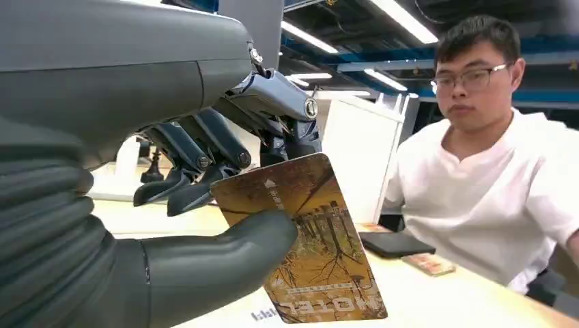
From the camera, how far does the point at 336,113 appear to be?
0.522 m

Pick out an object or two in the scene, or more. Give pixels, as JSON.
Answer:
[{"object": "card", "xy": [303, 240]}]

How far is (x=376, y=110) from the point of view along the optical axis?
0.578 meters

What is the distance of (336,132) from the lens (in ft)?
1.745

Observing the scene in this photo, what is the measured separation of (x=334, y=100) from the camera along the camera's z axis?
515 mm
